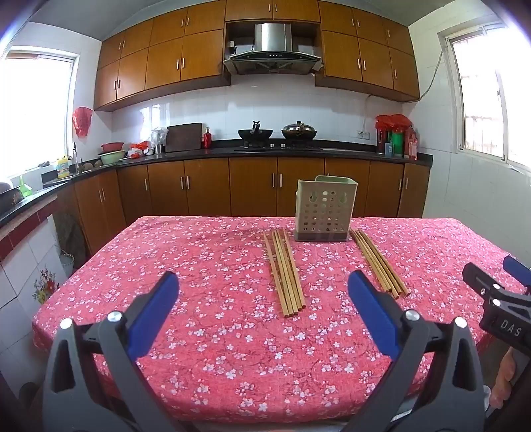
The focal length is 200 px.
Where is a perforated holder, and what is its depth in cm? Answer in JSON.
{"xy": [325, 201], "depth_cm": 42.6}
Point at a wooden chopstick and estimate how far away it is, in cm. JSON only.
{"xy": [271, 261], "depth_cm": 38.1}
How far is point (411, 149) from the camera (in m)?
1.534
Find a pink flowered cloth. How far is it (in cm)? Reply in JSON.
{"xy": [225, 357], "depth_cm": 19.2}
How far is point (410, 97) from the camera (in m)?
1.480
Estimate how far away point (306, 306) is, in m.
0.274
